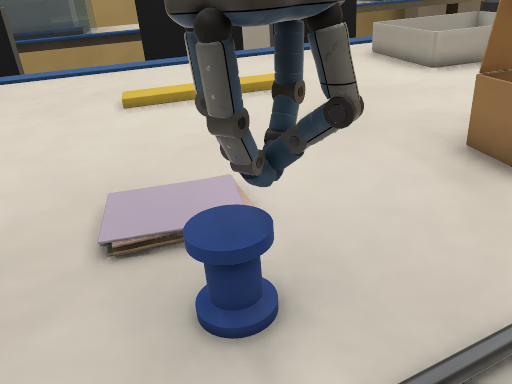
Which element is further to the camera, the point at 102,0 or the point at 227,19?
the point at 102,0

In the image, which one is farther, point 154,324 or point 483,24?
point 483,24

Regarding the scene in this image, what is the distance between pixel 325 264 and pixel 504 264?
0.396ft

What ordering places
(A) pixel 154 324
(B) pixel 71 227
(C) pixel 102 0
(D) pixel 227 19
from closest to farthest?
(D) pixel 227 19, (A) pixel 154 324, (B) pixel 71 227, (C) pixel 102 0

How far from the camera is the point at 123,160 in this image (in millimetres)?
531

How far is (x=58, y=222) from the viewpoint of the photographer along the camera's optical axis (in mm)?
399

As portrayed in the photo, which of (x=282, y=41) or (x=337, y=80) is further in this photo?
(x=282, y=41)

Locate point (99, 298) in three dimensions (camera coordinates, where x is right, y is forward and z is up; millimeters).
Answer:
(-106, 296, -72)

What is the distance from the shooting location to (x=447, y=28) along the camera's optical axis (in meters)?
1.119

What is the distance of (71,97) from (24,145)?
0.291 meters

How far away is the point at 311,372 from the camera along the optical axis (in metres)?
0.229

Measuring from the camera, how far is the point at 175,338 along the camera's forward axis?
25.8cm

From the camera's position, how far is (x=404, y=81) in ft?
2.595

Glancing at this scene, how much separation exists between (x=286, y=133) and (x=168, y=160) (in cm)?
32.4

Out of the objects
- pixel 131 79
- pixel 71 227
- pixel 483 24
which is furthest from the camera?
pixel 483 24

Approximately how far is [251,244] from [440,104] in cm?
52.2

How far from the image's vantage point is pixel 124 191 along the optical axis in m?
0.414

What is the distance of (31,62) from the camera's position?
367.3 centimetres

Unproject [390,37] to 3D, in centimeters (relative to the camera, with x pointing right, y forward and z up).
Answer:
(30.7, 99.7, 35.3)

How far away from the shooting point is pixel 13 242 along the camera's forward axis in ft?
1.223

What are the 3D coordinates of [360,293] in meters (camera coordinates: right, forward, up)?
(0.068, 0.282, -0.066)

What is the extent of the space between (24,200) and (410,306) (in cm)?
38.3

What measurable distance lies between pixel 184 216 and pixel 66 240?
104 mm
